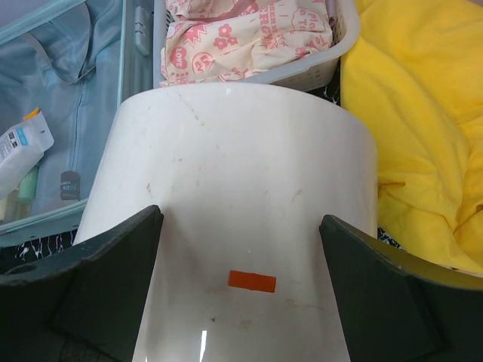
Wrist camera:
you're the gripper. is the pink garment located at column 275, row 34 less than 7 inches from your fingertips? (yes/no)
No.
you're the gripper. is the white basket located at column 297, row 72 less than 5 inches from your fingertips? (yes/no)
No.
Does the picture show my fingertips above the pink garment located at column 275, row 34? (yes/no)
No.
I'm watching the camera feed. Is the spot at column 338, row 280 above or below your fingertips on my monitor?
Below.
